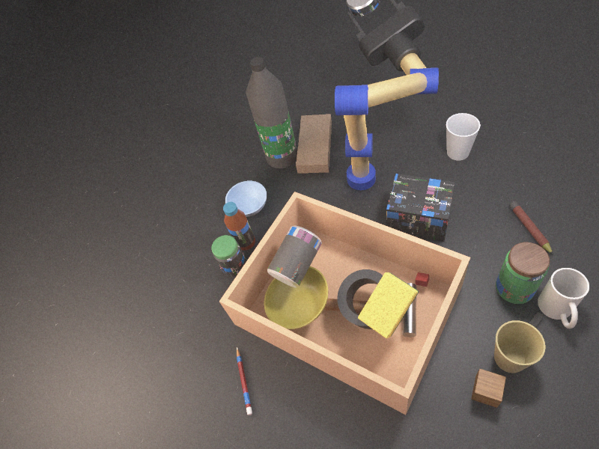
- Please tell me the depth of the jar at (x=228, y=255) as seen from the camera.
A. 60.0 cm
B. 184.1 cm
C. 105.1 cm
- C.
- What's nearer the camera in this picture, the point at (x=326, y=343) or the block at (x=488, y=388)?
A. the block at (x=488, y=388)
B. the point at (x=326, y=343)
- A.
- please estimate depth for the mug at (x=559, y=302)
A. 90.8 cm
B. 182.9 cm
C. 368.1 cm
D. 45.1 cm
- A.
- The point at (x=441, y=275) is it farther from camera than the point at (x=117, y=251)?
A. Yes
B. No
- B.
- In three-dimensional space, how far apart are the point at (x=424, y=285) and the block at (x=488, y=388)?
A. 92.5 cm
B. 46.6 cm
C. 23.4 cm
D. 183.8 cm
- C.
